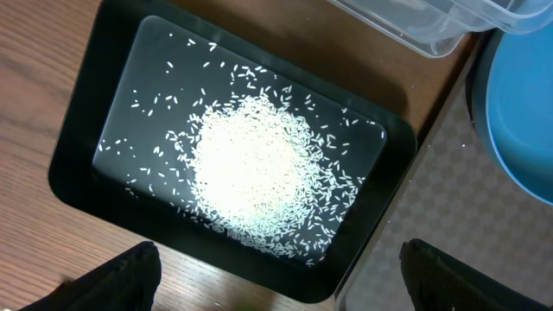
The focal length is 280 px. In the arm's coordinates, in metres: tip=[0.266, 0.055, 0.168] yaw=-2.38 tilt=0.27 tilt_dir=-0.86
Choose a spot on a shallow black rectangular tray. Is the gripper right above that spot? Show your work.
Shallow black rectangular tray: pixel (308, 284)
Going straight down, the gripper lands at: (275, 158)
Error right in the picture ~ 0.033 m
Error up in the picture ~ -0.124 m
Picture right, in the arm's axes = (cos(yaw), sin(yaw)) = (cos(-2.38), sin(-2.38)) = (-0.724, -0.690)
Picture up, in the arm's axes = (-sin(yaw), cos(yaw)) = (0.690, -0.724)
Move = error right * picture right + error up * picture up = 0.033 * (-0.724, -0.690) + (-0.124) * (0.690, -0.724) = (-0.109, 0.067) m
Goal = tip + move = (0.266, 0.055) + (-0.109, 0.067) = (0.157, 0.122) m
Distance to move = sqrt((-0.109)**2 + 0.067**2) = 0.128 m
Lined up (within 0.02 m)? 0.128 >= 0.02, so no
